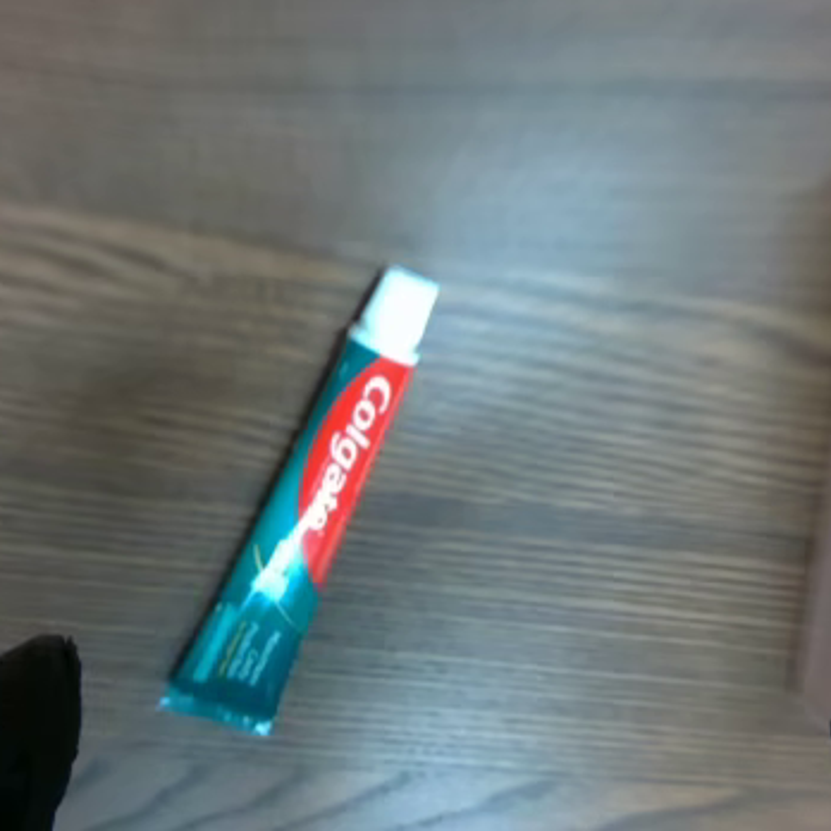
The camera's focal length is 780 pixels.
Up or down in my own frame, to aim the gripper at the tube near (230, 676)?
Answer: Down.
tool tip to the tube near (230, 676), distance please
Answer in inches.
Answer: 6.1 in.
